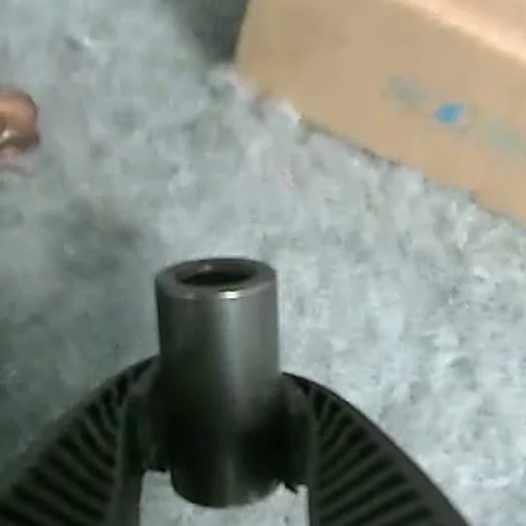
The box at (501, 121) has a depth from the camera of 146 millimetres.
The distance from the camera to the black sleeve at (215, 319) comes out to 108 millimetres.
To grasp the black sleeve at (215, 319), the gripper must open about 22 millimetres.
